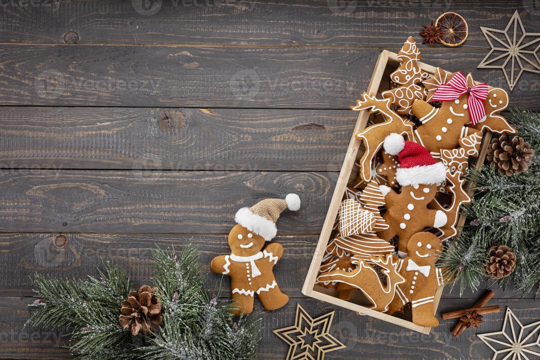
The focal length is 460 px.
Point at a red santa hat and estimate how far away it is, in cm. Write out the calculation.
Location: (414, 162)
Edges: (385, 138), (441, 183)
Size in the image = sqrt((441 - 385)**2 + (183 - 138)**2) = 72 px
True size ~ 9.5 cm
Distance = focal length * true size / size in the image = 460 * 9.5 / 72 = 60.7 cm
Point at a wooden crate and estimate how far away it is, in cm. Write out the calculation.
Location: (341, 188)
Edges: (347, 307), (395, 54)
Size in the image = sqrt((395 - 347)**2 + (307 - 54)**2) = 258 px
True size ~ 35.6 cm
Distance = focal length * true size / size in the image = 460 * 35.6 / 258 = 63.5 cm
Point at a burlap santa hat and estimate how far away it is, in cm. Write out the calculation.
Location: (266, 215)
Edges: (242, 225), (299, 200)
Size in the image = sqrt((299 - 242)**2 + (225 - 200)**2) = 62 px
True size ~ 9.0 cm
Distance = focal length * true size / size in the image = 460 * 9.0 / 62 = 66.8 cm
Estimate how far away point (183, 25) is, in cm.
69.9
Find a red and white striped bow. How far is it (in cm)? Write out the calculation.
Location: (461, 89)
Edges: (441, 83), (485, 107)
Size in the image = sqrt((485 - 441)**2 + (107 - 83)**2) = 50 px
True size ~ 6.8 cm
Distance = focal length * true size / size in the image = 460 * 6.8 / 50 = 62.6 cm
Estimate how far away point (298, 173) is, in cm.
70.0
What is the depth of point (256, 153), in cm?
69.9
